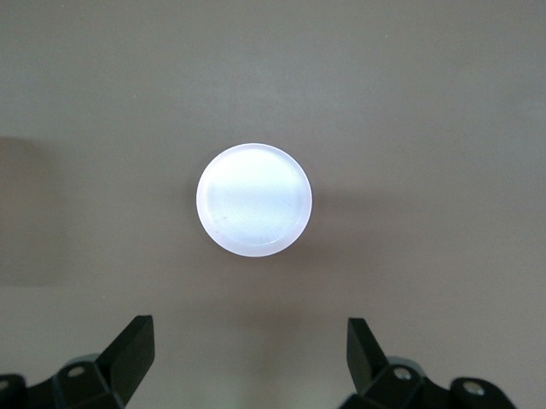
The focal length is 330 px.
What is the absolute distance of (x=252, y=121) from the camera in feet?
1.705

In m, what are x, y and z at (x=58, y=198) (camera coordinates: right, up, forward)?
(-0.360, 0.013, 0.543)

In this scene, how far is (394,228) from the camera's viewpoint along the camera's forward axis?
0.553 meters

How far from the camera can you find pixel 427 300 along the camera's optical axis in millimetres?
577

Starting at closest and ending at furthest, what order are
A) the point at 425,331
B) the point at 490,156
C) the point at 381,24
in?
1. the point at 381,24
2. the point at 490,156
3. the point at 425,331

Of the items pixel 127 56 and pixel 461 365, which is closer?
pixel 127 56

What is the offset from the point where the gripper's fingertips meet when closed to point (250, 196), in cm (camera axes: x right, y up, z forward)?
(-3.0, 7.5, 37.6)

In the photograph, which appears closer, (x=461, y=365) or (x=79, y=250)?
(x=79, y=250)

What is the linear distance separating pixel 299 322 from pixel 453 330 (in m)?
0.278

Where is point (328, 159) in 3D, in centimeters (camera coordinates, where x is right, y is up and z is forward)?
(8.5, 7.4, 53.1)

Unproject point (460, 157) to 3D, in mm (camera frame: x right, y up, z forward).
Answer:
(299, 79, 529)

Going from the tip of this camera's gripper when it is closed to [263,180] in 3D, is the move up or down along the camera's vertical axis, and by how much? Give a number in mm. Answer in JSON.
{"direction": "up", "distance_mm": 101}

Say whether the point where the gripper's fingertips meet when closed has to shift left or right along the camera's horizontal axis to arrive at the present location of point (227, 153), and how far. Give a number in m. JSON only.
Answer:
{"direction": "left", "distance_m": 0.064}

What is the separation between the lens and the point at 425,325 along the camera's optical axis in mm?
586

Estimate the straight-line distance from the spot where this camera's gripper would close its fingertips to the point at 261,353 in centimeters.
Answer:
48.0

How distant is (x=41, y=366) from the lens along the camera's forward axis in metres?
0.604

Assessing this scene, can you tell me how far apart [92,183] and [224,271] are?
262 mm

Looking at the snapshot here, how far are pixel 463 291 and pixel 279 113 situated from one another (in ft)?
1.449

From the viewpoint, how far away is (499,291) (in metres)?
0.573

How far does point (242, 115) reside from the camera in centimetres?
51.8

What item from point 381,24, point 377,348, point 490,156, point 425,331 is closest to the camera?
point 377,348

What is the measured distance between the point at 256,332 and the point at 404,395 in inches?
20.80

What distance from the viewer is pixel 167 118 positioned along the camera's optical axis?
51.9cm

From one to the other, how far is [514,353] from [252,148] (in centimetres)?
59.7

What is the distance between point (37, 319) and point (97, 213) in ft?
0.768

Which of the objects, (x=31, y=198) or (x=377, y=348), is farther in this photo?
(x=31, y=198)

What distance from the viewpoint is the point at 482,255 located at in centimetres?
56.1
